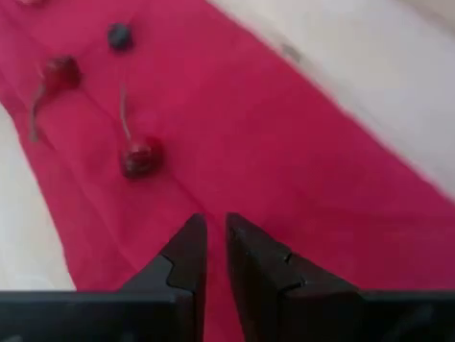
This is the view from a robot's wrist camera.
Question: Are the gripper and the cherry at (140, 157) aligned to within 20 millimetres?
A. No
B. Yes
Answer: A

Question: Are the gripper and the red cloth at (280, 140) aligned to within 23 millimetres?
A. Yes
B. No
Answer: B

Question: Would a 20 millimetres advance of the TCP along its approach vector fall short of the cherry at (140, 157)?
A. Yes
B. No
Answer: A

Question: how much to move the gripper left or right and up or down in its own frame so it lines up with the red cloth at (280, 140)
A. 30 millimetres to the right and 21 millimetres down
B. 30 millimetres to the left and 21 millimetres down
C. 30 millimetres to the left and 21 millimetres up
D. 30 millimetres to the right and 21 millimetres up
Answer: D

